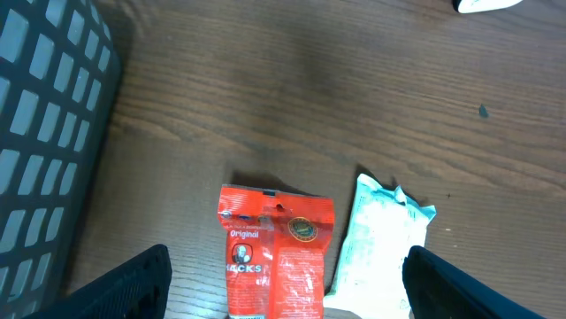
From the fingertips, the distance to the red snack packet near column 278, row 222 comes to 16.8 cm.
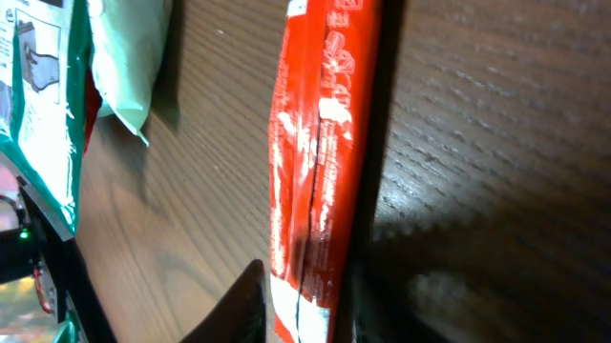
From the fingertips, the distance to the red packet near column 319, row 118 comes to 5.0 cm.
